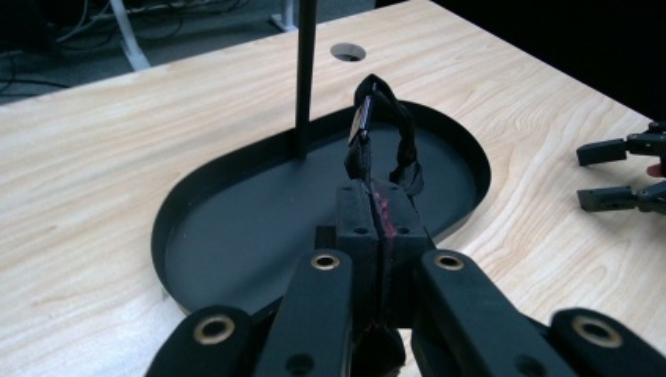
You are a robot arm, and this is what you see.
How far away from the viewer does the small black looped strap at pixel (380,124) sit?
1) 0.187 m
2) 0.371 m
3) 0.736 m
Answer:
2
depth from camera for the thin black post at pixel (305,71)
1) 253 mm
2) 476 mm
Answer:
1
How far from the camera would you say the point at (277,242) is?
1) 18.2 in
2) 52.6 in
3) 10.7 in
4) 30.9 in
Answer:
3
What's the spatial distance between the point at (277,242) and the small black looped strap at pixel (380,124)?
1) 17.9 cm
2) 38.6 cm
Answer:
1
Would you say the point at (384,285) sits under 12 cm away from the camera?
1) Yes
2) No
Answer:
1
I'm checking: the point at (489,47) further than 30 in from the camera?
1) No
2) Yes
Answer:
1
